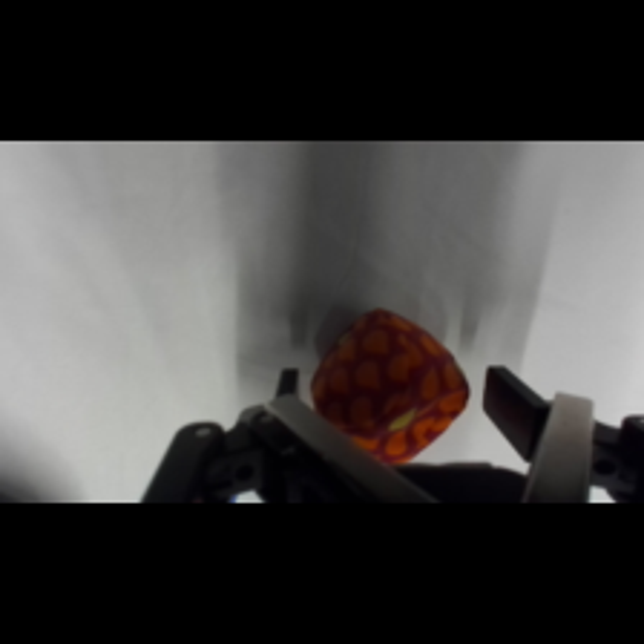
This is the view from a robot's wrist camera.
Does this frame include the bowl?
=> no
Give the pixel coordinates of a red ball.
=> x=389, y=386
